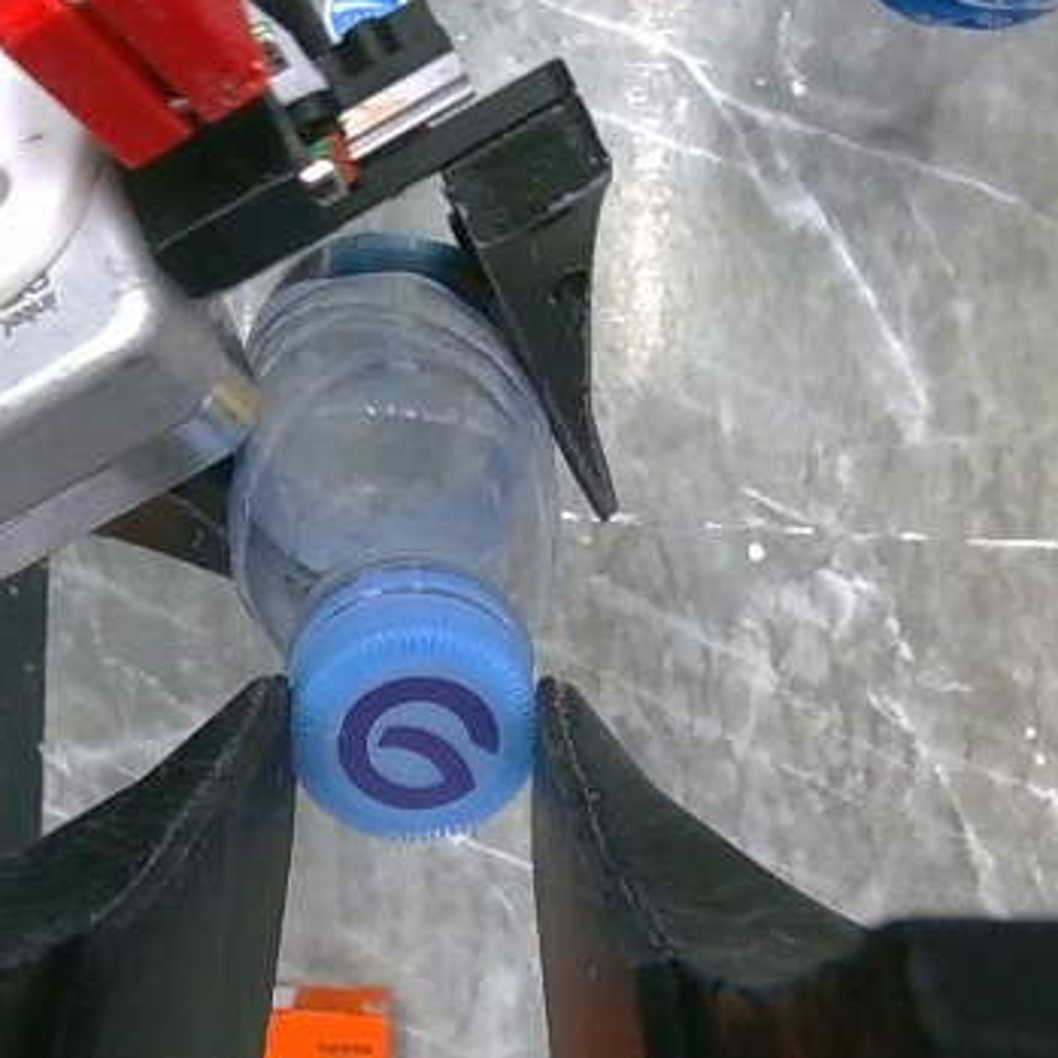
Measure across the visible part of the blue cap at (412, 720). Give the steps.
Real size ≈ 3.4 cm
Edge pixels: (412, 568), (412, 838)
Size in pixels = 838 − 568 = 270 px
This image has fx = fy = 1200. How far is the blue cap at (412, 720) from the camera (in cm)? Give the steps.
Depth = focal length × real size ÷ size in pixels = 1200 × 3.4 ÷ 270 = 15.1 cm
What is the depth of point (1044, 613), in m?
0.429
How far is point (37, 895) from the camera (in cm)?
8.2
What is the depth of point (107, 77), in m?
0.094
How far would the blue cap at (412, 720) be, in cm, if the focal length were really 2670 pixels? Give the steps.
Depth = focal length × real size ÷ size in pixels = 2670 × 3.4 ÷ 270 = 33.6 cm
